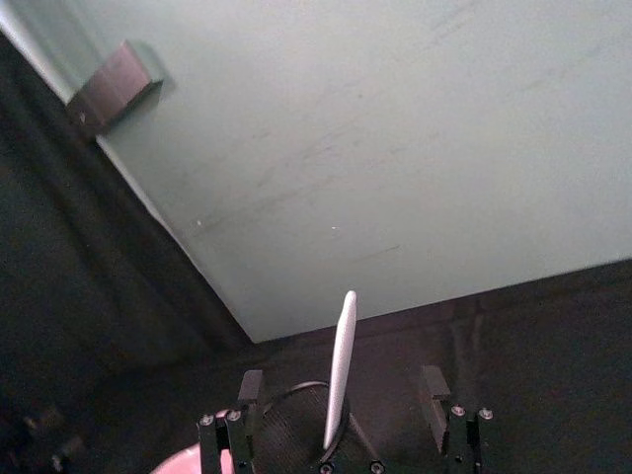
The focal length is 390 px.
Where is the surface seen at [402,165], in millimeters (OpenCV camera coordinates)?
(163, -136, 730)

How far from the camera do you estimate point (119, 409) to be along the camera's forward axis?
0.705 metres

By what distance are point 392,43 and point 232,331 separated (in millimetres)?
798

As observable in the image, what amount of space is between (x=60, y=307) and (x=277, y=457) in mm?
808

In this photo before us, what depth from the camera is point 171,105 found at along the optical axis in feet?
2.737

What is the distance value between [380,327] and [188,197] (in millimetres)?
640

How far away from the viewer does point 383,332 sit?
0.480 metres

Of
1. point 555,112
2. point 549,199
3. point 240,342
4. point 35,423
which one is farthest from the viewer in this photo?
point 240,342

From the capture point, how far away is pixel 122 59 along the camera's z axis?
77.1cm

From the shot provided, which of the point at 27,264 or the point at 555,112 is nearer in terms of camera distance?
the point at 555,112

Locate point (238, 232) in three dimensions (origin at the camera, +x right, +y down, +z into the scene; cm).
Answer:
(-18.7, -1.3, 94.6)

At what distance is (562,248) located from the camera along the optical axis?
70.7 centimetres

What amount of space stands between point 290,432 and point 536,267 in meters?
0.627

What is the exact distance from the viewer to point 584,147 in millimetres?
618

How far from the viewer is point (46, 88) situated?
2.886ft

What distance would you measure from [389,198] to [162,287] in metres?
0.628

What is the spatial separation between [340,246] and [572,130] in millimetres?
473

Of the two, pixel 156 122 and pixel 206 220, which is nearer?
pixel 156 122

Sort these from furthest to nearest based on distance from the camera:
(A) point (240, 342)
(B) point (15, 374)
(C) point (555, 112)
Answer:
(A) point (240, 342) > (B) point (15, 374) > (C) point (555, 112)

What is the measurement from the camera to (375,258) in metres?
0.848

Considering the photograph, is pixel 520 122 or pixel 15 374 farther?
pixel 15 374

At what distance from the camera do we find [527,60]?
0.586 m

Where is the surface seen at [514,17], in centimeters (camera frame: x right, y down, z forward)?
(29.3, -32.4, 56.6)
